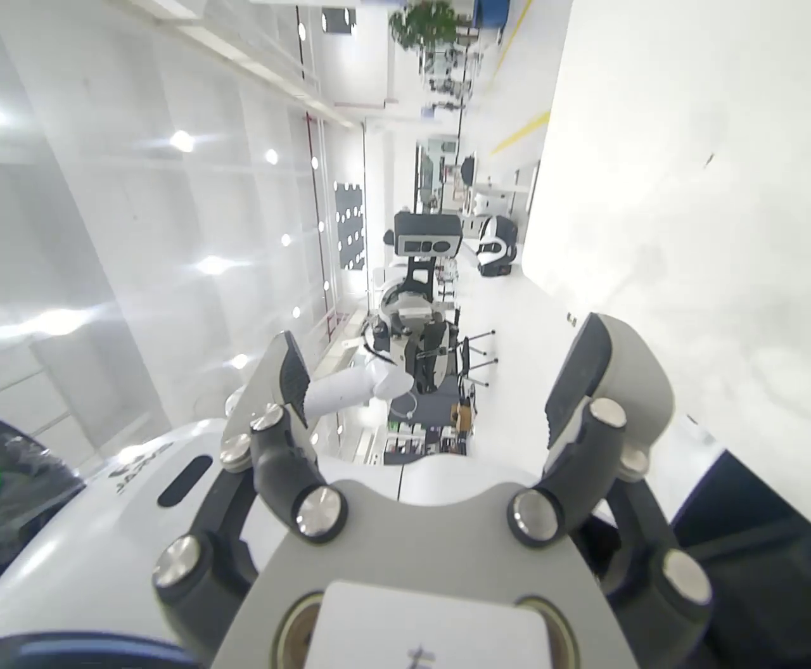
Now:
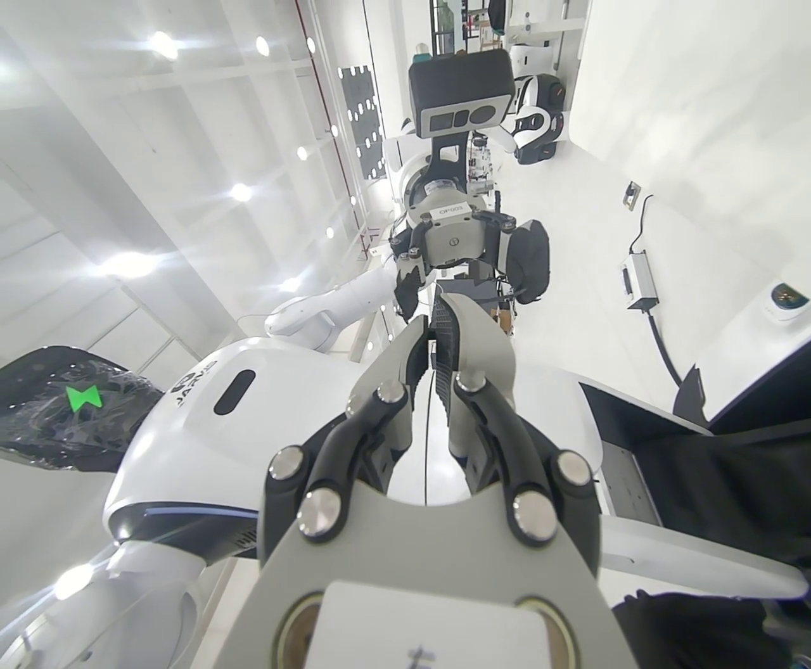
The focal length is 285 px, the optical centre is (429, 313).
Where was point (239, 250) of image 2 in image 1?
[192, 319]
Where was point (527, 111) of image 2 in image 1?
[488, 239]
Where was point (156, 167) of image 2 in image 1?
[131, 232]
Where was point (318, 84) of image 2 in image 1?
[314, 191]
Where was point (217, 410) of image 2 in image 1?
[161, 502]
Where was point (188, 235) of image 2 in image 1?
[139, 299]
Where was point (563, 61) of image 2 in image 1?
[515, 209]
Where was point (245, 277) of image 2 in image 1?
[189, 348]
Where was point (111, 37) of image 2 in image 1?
[131, 125]
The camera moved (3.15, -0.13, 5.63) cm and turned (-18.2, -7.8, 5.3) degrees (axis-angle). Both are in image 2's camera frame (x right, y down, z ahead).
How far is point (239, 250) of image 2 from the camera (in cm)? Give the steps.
Same point in image 1: (192, 319)
Lens distortion: small
Corrected for the turn = (192, 319) rotated by (18.2, 7.8, -5.3) degrees = (243, 249)
Parallax in x = 243 - 239 = 4 px, too small to triangulate
Depth by eye ~ 478.8 cm
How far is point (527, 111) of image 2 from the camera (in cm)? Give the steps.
Same point in image 1: (488, 239)
Lens distortion: small
Corrected for the turn = (488, 239) rotated by (18.2, 7.8, -5.3) degrees = (530, 115)
Parallax in y = 115 - 111 = 4 px, too small to triangulate
Depth by eye ~ 238.0 cm
